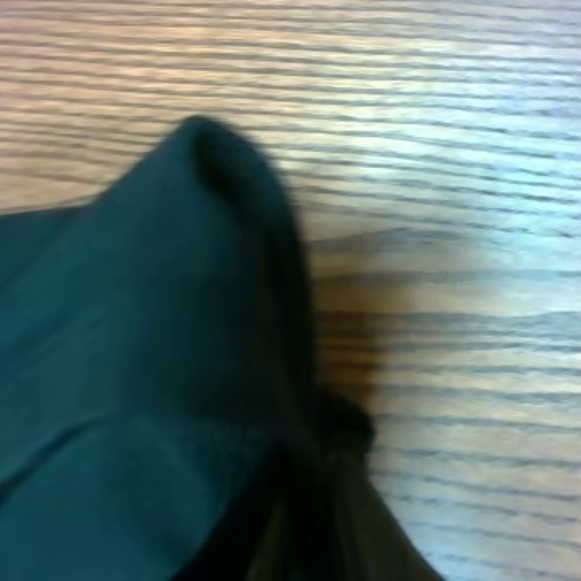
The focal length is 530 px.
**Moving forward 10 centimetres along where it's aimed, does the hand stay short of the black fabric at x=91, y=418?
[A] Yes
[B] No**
[B] No

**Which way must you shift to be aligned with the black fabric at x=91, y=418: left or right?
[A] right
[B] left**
[B] left

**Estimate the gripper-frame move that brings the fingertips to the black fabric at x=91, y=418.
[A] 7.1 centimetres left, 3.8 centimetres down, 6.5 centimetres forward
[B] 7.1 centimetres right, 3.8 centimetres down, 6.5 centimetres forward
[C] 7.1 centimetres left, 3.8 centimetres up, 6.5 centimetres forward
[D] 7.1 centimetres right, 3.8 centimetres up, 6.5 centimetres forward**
[A] 7.1 centimetres left, 3.8 centimetres down, 6.5 centimetres forward

